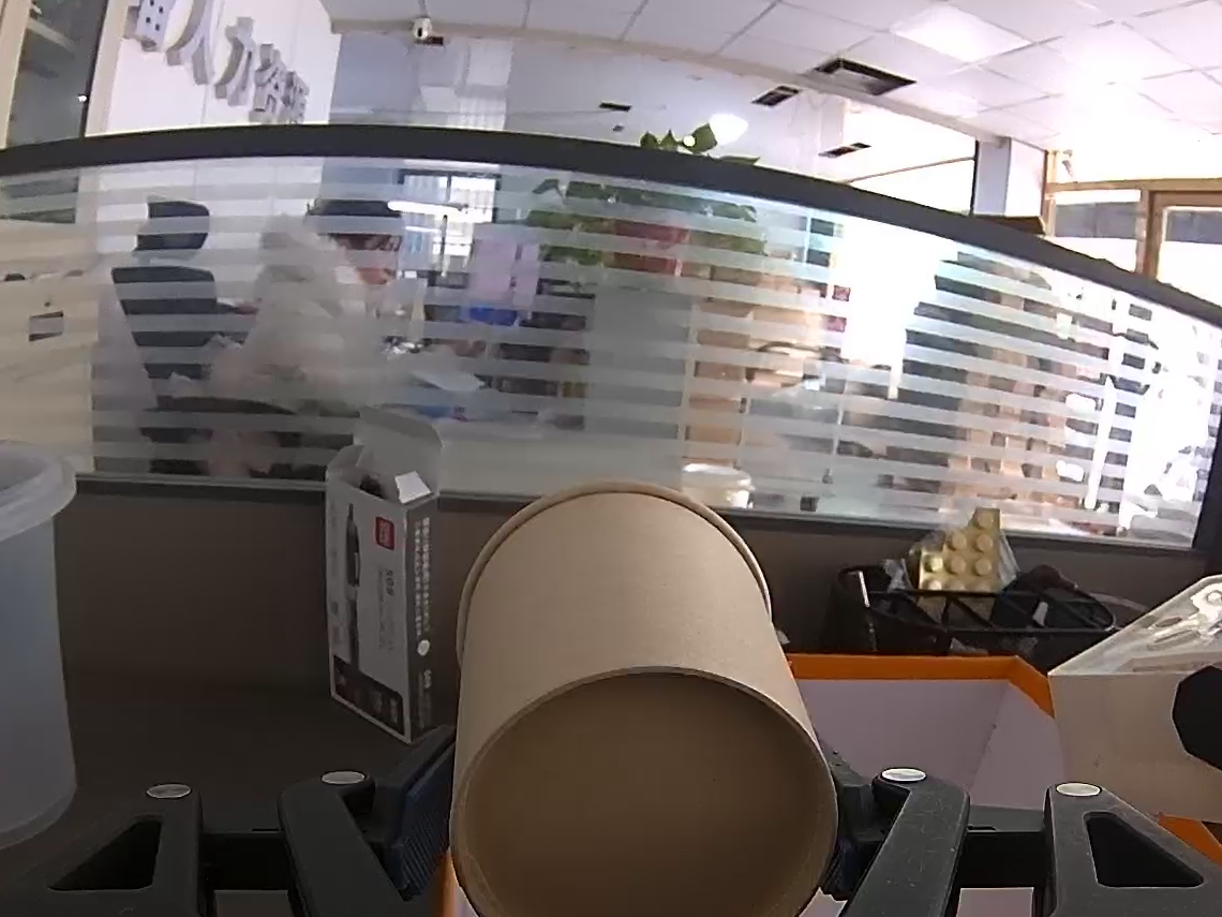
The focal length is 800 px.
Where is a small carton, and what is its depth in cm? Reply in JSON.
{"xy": [379, 486], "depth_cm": 40.8}
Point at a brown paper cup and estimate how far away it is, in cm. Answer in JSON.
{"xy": [641, 777], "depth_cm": 9.7}
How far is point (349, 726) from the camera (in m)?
0.448
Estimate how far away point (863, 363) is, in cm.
48.9
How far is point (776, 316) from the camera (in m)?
0.472
